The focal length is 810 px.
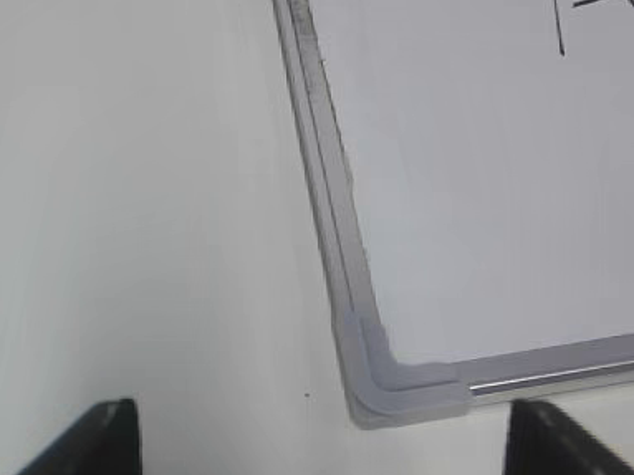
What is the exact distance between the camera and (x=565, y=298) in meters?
0.350

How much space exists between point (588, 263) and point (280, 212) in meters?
0.138

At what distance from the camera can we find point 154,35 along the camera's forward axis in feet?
1.455

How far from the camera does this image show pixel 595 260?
0.358 metres

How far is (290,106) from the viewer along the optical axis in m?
0.412

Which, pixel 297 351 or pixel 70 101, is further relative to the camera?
pixel 70 101

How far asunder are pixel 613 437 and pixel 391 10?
244mm

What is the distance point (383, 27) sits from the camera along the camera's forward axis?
1.424 feet

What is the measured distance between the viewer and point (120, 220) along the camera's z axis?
384 mm

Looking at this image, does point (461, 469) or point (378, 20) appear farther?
point (378, 20)

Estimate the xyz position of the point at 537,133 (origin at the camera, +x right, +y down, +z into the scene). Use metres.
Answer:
(0.105, -0.050, 0.394)

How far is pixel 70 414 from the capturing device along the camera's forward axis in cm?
33.7

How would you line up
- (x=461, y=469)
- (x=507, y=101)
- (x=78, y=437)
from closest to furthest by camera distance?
(x=78, y=437)
(x=461, y=469)
(x=507, y=101)

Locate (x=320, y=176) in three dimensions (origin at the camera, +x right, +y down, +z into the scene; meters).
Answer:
(0.002, -0.029, 0.388)

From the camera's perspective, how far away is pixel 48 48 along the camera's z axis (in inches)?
17.47

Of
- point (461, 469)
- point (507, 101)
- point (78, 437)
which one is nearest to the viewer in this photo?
point (78, 437)

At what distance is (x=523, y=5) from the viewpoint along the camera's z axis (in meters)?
0.435

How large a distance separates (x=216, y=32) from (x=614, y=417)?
276 mm

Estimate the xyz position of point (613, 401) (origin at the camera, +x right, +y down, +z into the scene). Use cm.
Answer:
(11.7, 6.5, 32.8)

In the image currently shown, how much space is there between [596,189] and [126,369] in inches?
8.85

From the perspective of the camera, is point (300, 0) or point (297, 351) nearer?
point (297, 351)

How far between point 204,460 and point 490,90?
225 millimetres
